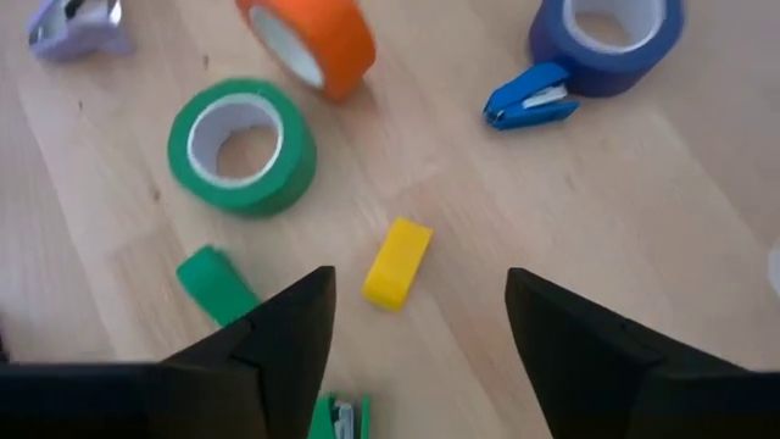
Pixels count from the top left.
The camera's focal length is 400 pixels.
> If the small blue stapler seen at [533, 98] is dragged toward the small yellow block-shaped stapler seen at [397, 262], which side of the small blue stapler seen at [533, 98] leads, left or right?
left
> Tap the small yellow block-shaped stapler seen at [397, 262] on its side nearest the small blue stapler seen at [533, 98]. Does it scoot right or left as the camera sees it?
left
